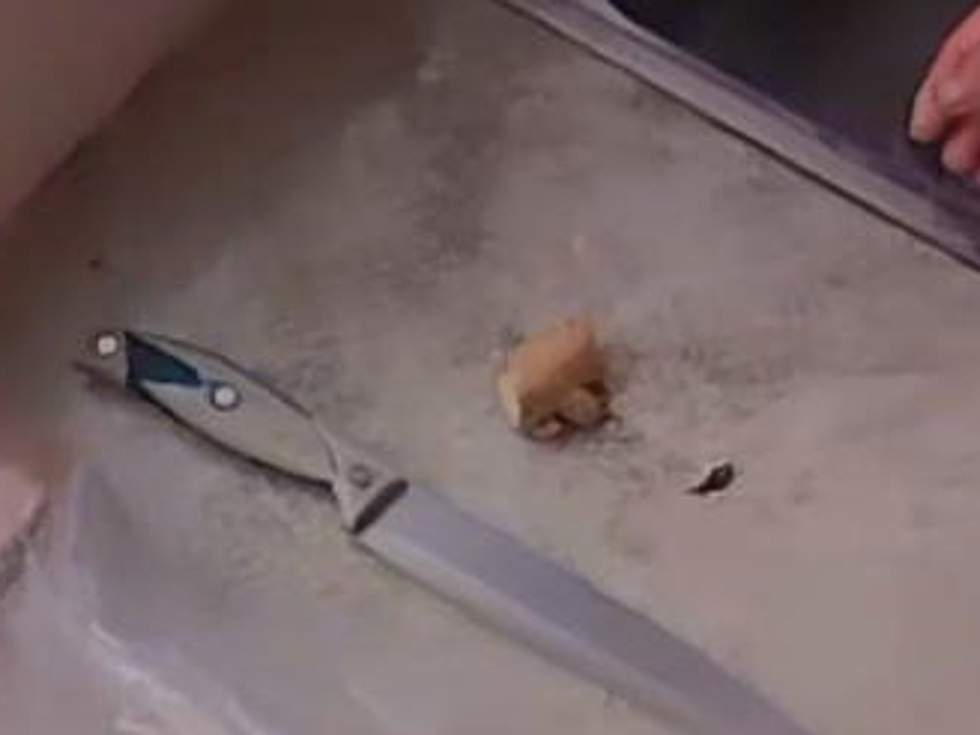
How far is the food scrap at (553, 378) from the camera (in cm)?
63.4
